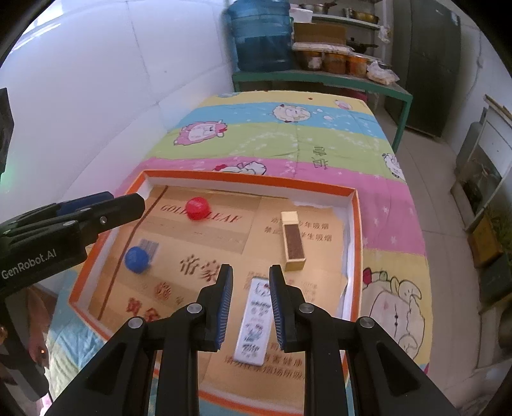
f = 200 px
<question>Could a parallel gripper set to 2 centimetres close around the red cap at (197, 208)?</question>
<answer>No</answer>
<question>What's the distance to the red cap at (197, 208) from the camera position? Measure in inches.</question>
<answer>Somewhere near 9.2 inches.</answer>
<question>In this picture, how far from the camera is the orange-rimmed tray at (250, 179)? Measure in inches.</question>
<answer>Somewhere near 9.2 inches.</answer>
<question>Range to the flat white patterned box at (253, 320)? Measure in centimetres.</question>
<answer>It's roughly 15.1 centimetres from the lens.</answer>
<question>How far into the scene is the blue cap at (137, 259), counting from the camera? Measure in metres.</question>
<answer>About 0.193 metres.</answer>
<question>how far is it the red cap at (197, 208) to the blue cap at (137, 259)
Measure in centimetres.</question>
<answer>That's roughly 9.5 centimetres.</answer>
